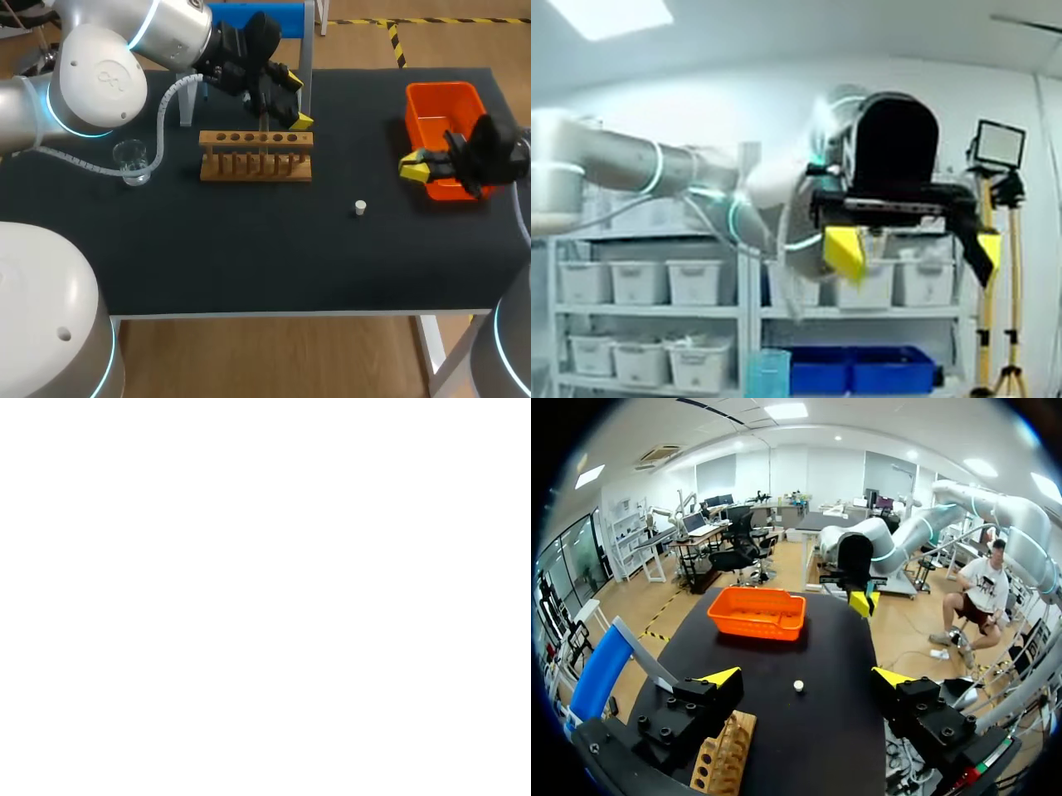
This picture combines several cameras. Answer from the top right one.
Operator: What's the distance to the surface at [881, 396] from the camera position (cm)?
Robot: approximately 180.4 cm
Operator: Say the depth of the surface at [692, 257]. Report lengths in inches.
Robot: approximately 98.1 in
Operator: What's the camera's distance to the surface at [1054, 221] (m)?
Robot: approximately 2.496 m
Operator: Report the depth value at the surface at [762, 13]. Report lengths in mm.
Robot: approximately 2368 mm
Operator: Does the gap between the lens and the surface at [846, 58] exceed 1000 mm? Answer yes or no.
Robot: yes
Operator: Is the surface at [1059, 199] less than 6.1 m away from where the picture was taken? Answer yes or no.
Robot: yes
